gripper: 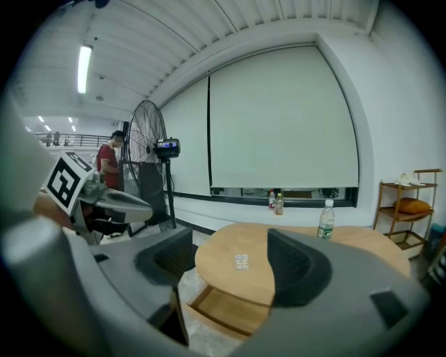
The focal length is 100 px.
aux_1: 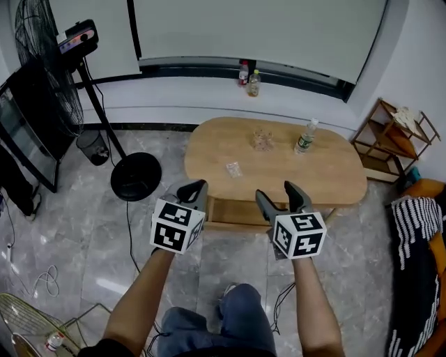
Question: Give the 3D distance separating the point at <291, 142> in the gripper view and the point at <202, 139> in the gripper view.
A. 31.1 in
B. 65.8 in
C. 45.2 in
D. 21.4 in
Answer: C

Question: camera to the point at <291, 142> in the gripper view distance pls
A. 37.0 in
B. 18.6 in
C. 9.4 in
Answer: A

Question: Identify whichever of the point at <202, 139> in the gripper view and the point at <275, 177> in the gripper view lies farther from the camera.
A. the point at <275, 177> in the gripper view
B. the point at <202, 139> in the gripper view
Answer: B

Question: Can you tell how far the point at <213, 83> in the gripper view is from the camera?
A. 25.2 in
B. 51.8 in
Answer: B

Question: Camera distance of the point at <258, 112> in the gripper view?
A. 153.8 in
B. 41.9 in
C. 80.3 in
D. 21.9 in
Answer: B

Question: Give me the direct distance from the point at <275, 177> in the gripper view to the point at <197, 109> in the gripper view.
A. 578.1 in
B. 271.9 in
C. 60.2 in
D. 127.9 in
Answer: C

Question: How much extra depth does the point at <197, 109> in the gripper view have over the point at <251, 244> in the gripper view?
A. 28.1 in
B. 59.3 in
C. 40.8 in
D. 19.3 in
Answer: C

